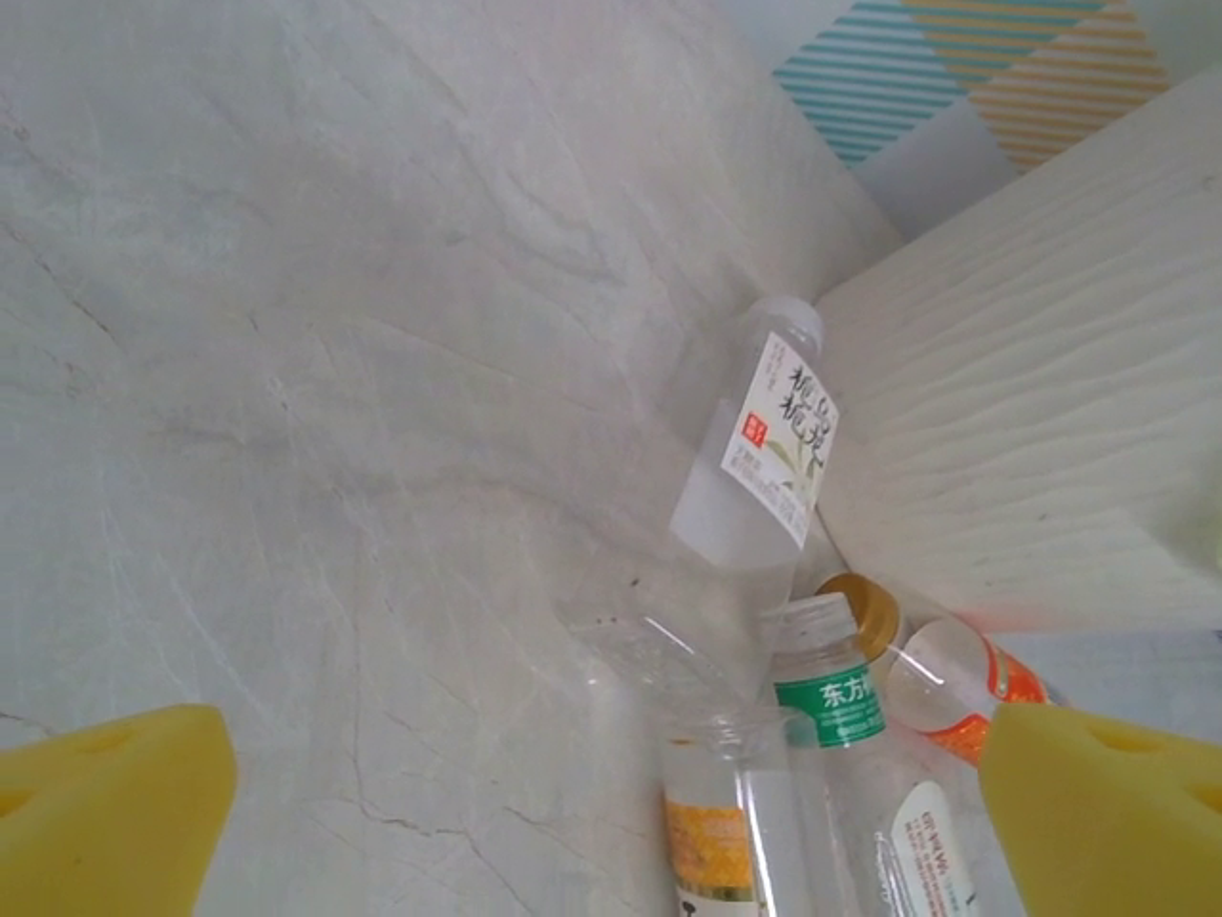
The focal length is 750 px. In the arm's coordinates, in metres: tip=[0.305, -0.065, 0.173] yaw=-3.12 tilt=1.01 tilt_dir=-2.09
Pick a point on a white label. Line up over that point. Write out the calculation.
White label: at (778, 447)
Where the gripper would land: (244, 745)
Gap right in the image ≈ 0.170 m
Gap up in the image ≈ 0.110 m
Image right, in the arm's axes = (cos(yaw), sin(yaw)) = (cos(-3.12), sin(-3.12)) = (-1.000, -0.022)
Image up, in the arm's axes = (-sin(yaw), cos(yaw)) = (0.022, -1.000)
Move = gap right · image right + gap up · image up = 0.170 · (-1.000, -0.022) + 0.110 · (0.022, -1.000) = (-0.168, -0.114) m
New position = tip + move = (0.305, -0.065) + (-0.168, -0.114) = (0.137, -0.179) m
Distance to move = √((-0.168)² + (-0.114)²) = 0.203 m
Already lined up (within 0.02 m)? 0.203 ≥ 0.02, so no
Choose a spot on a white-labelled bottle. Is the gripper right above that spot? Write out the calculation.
White-labelled bottle: at (888, 807)
Where the gripper would land: (244, 745)
Gap right in the image ≈ 0.214 m
Gap up in the image ≈ -0.024 m
Image right, in the arm's axes = (cos(yaw), sin(yaw)) = (cos(-3.12), sin(-3.12)) = (-1.000, -0.022)
Image up, in the arm's axes = (-sin(yaw), cos(yaw)) = (0.022, -1.000)
Move = gap right · image right + gap up · image up = 0.214 · (-1.000, -0.022) + (-0.024) · (0.022, -1.000) = (-0.215, 0.019) m
New position = tip + move = (0.305, -0.065) + (-0.215, 0.019) = (0.090, -0.046) m
Distance to move = √((-0.215)² + 0.019²) = 0.216 m
Lined up (within 0.02 m)? 0.216 ≥ 0.02, so no
